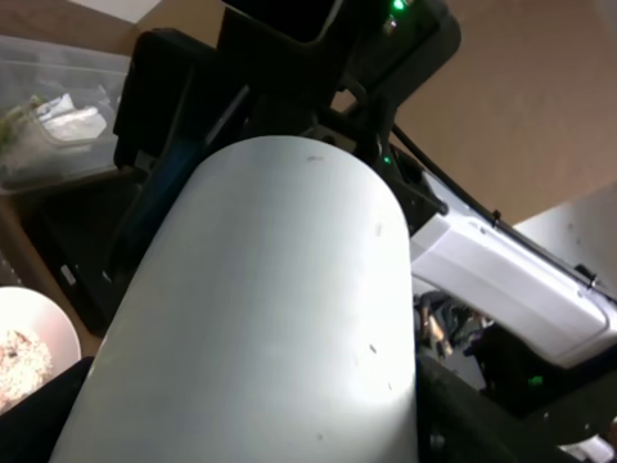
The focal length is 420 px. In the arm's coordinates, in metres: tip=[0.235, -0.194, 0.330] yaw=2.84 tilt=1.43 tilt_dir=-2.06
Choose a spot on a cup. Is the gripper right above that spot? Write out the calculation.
Cup: pixel (271, 296)
Where the gripper would land: (244, 379)
Error right in the image ≈ -0.021 m (measured parallel to the ground, though from here the point appears right of the landing spot)
Error up in the image ≈ -0.001 m
Image right, in the arm's axes = (cos(yaw), sin(yaw)) = (cos(2.84), sin(2.84)) = (-0.955, 0.297)
Image up, in the arm's axes = (-sin(yaw), cos(yaw)) = (-0.297, -0.955)
Move = error right × image right + error up × image up = -0.021 × (-0.955, 0.297) + (-0.001) × (-0.297, -0.955) = (0.020, -0.005) m
New position = tip + move = (0.235, -0.194) + (0.020, -0.005) = (0.255, -0.199) m
Distance to move = √(0.020² + (-0.005)²) = 0.021 m
Lined up (within 0.02 m)? 0.021 ≥ 0.02, so no
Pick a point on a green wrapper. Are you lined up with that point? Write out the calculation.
Green wrapper: pixel (14, 122)
Where the gripper would land: (244, 379)
Error right in the image ≈ -0.066 m
Error up in the image ≈ 0.357 m
Image right, in the arm's axes = (cos(yaw), sin(yaw)) = (cos(2.84), sin(2.84)) = (-0.955, 0.297)
Image up, in the arm's axes = (-sin(yaw), cos(yaw)) = (-0.297, -0.955)
Move = error right × image right + error up × image up = -0.066 × (-0.955, 0.297) + 0.357 × (-0.297, -0.955) = (-0.043, -0.361) m
New position = tip + move = (0.235, -0.194) + (-0.043, -0.361) = (0.192, -0.555) m
Distance to move = √((-0.043)² + (-0.361)²) = 0.364 m
Lined up (within 0.02 m)? 0.364 ≥ 0.02, so no
